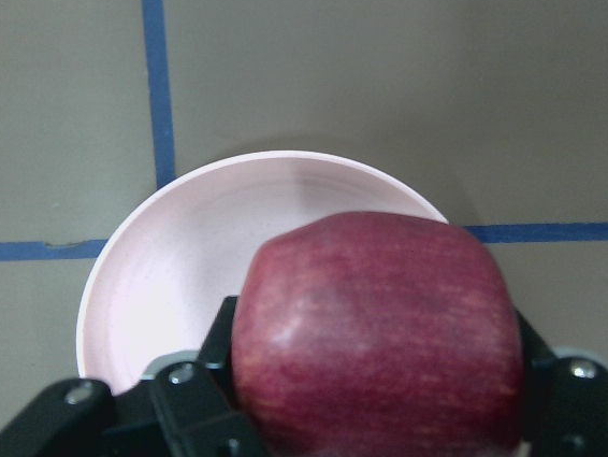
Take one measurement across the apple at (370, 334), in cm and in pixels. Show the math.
True span ≈ 7.2 cm
Edges: (232, 334), (519, 334)
Apparent span = 519 - 232 = 287 px
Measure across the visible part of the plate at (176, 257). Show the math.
True span ≈ 15.4 cm
Edges: (77, 323), (371, 168)
Apparent span = √((371 - 77)² + (323 - 168)²) = 332 px
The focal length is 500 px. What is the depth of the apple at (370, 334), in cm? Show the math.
Depth = focal length × true span / apparent span = 500 × 7.2 / 287 = 12.5 cm
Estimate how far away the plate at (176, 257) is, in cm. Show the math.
Depth = focal length × true span / apparent span = 500 × 15.4 / 332 = 23.2 cm
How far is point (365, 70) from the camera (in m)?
0.24
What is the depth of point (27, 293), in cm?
25.9
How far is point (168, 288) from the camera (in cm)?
25.1
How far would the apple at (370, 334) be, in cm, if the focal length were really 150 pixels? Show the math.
Depth = focal length × true span / apparent span = 150 × 7.2 / 287 = 3.8 cm
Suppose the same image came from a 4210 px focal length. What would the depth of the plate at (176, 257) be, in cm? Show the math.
Depth = focal length × true span / apparent span = 4210 × 15.4 / 332 = 195.3 cm
